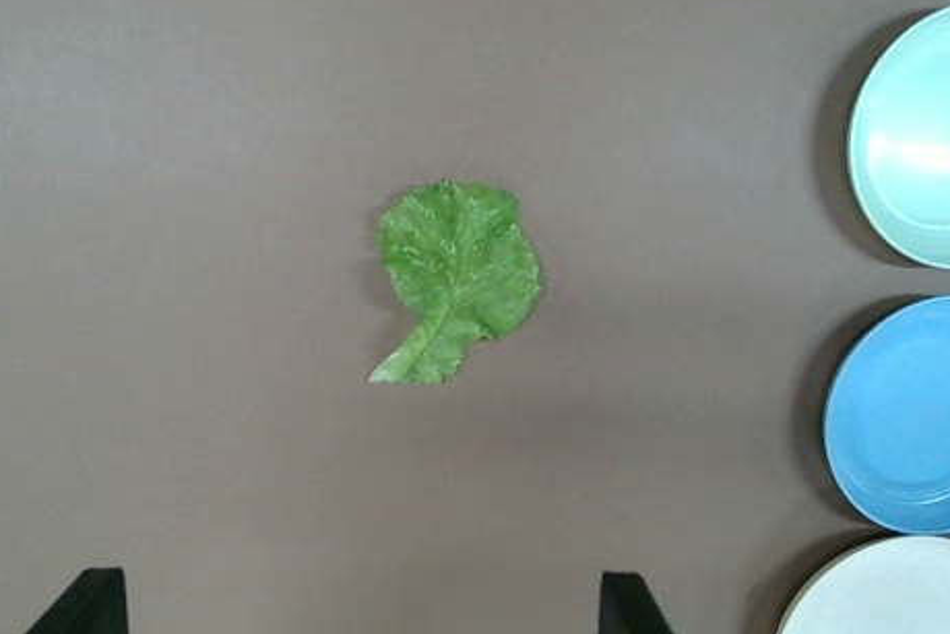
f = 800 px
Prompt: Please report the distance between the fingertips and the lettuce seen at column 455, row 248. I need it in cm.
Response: 43.6 cm

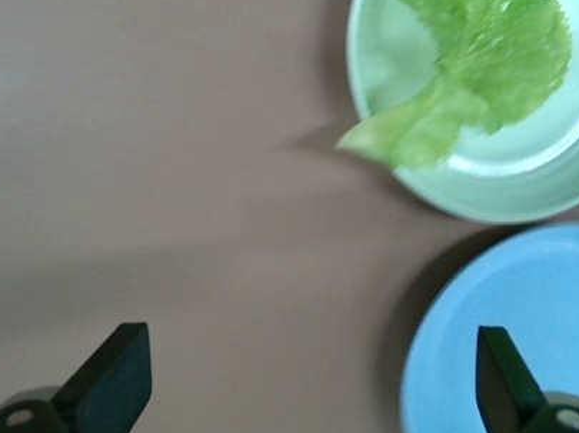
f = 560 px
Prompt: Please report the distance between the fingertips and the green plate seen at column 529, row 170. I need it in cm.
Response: 21.2 cm

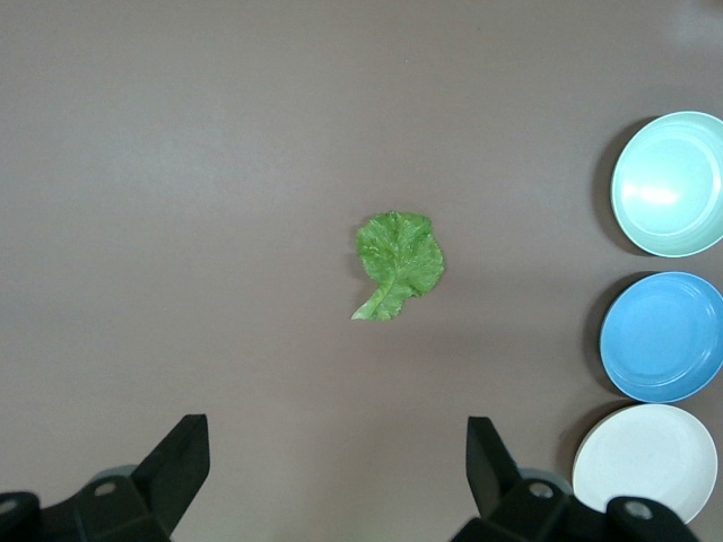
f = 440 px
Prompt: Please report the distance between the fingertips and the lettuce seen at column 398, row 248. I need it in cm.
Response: 44.4 cm

